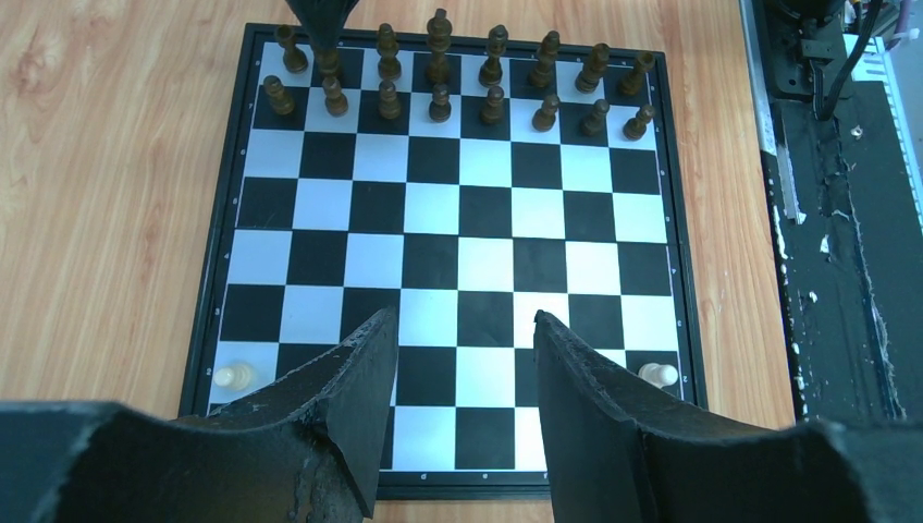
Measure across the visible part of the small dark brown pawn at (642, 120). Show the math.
Actual size: about 2.7 cm
Edges: (626, 137), (654, 109)
Apparent size = sqrt((654 - 626)^2 + (137 - 109)^2) = 40 px
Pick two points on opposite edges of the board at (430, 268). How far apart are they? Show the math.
Actual size: about 31.3 cm
Edges: (206, 254), (691, 285)
Apparent size = sqrt((691 - 206)^2 + (285 - 254)^2) = 486 px
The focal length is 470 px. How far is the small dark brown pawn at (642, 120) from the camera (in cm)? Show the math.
Depth = focal length * actual size / apparent size = 470 * 2.7 / 40 = 31.7 cm
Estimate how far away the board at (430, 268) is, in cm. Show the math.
Depth = focal length * actual size / apparent size = 470 * 31.3 / 486 = 30.3 cm
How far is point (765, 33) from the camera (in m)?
0.399
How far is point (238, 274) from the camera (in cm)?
29.1
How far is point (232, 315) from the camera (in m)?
0.284
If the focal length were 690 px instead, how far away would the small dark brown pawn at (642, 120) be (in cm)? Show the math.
Depth = focal length * actual size / apparent size = 690 * 2.7 / 40 = 46.6 cm
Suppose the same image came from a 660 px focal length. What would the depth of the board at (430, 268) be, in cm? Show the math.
Depth = focal length * actual size / apparent size = 660 * 31.3 / 486 = 42.5 cm
